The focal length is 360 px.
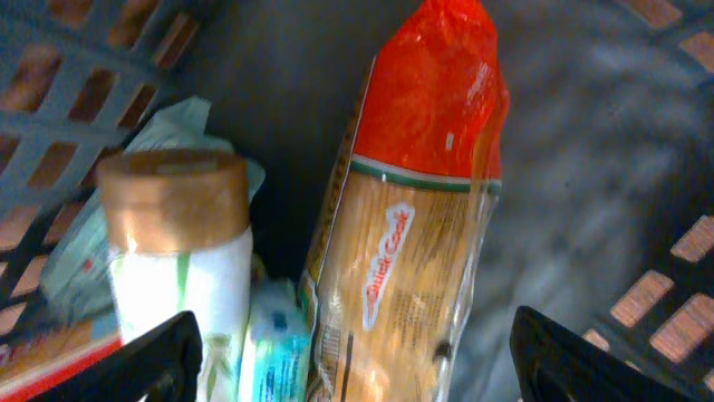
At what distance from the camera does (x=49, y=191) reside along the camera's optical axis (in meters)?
0.160

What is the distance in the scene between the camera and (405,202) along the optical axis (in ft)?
0.421

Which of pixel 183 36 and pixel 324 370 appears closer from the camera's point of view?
pixel 324 370

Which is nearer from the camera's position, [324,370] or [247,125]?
[324,370]

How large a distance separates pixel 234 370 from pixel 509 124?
0.163 m

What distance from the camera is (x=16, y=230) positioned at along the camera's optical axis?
158 millimetres

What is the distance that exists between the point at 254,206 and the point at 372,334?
4.02 inches

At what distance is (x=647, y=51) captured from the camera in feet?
0.521

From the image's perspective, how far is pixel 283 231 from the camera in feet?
0.658

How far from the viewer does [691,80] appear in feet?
0.515

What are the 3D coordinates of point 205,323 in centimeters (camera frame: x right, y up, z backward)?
(-5.3, -4.2, -12.4)

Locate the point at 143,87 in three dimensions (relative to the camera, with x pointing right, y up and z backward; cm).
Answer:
(-10.2, 5.4, -17.0)

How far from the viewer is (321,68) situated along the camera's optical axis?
188 millimetres

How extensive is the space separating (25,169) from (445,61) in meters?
0.169

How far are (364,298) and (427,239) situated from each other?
3.2 centimetres

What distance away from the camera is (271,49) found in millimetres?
190

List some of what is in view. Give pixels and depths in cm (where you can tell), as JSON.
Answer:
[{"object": "pale green pouch", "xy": [183, 127], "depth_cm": 18.0}, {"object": "teal packet", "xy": [273, 352], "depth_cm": 13.1}, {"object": "brown cap", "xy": [179, 246], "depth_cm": 11.6}, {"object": "grey basket", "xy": [658, 302]}, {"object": "barcode", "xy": [333, 346], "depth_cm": 13.8}]

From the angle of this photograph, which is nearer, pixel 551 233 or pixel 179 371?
pixel 179 371
